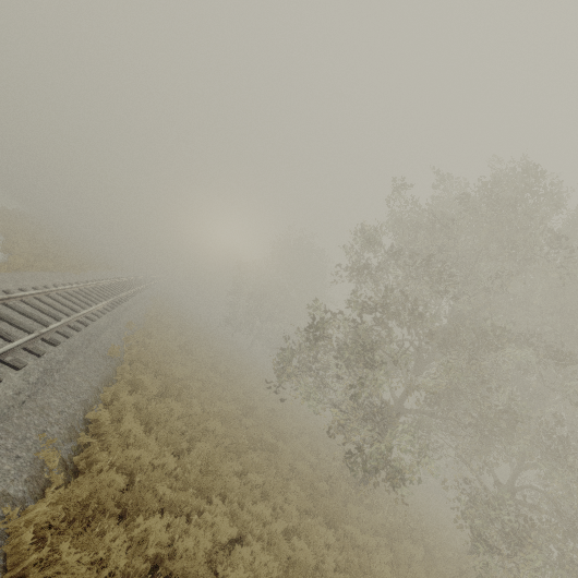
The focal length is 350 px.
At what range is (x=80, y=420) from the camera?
7946 millimetres

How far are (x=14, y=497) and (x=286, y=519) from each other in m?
6.59

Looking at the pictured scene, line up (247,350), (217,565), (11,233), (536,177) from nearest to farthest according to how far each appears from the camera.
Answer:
(217,565) < (536,177) < (11,233) < (247,350)

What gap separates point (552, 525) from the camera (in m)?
12.8

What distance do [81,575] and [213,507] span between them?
369 cm

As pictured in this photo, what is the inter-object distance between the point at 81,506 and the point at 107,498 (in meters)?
0.75

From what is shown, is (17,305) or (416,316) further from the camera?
(416,316)

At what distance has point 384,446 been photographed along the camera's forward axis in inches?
474

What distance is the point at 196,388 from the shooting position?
16.4 metres

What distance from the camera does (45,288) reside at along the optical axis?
15.2 m

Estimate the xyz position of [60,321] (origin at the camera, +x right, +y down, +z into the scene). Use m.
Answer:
(-7.58, 1.06, 12.23)

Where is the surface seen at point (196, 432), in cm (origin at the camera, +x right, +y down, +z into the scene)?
(-277, 438, 1105)

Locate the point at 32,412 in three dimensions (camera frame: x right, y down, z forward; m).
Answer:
(-4.79, 2.32, 6.97)

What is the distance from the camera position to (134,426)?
9.00 meters

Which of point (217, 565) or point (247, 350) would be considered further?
point (247, 350)

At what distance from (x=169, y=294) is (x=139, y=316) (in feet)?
109

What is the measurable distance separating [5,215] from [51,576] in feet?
107

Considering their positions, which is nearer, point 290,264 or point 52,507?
point 52,507

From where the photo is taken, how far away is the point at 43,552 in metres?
4.44

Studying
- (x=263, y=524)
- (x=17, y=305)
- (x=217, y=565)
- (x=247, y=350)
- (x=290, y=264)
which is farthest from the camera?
(x=247, y=350)

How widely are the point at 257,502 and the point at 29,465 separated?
581 cm

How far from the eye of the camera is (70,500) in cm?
603
